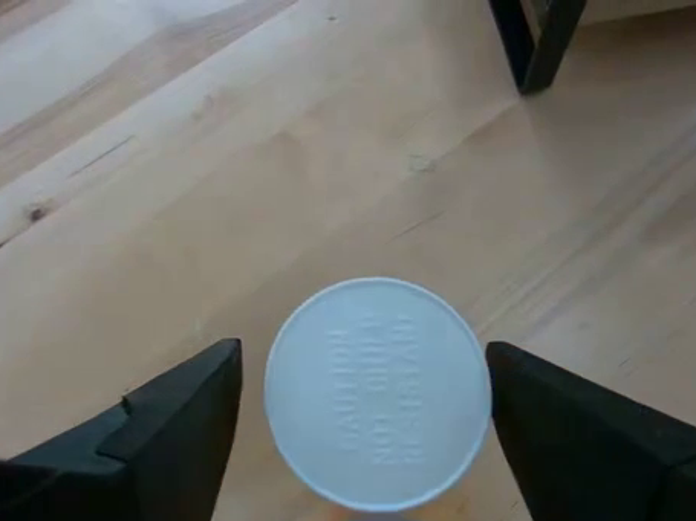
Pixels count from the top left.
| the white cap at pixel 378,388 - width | 4.4 cm |
